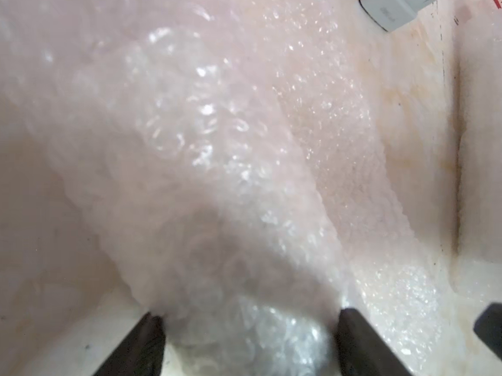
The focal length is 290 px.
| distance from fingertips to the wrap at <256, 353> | 1.3cm |
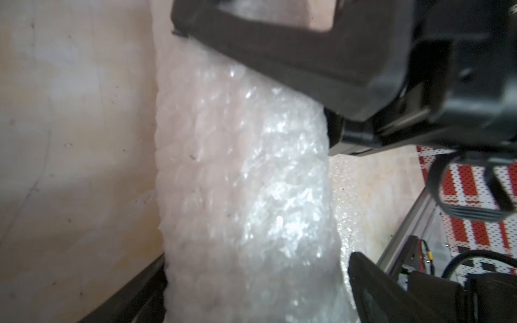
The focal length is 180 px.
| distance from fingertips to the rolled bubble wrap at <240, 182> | 5.5cm |
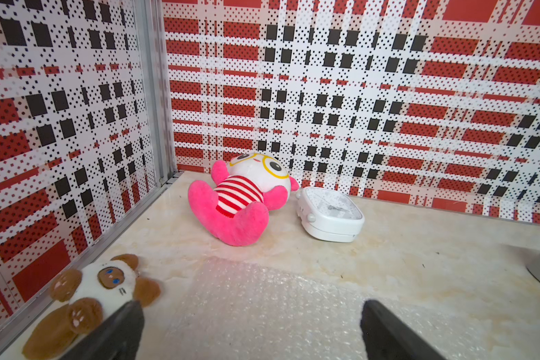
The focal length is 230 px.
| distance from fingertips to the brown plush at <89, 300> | 19.9cm |
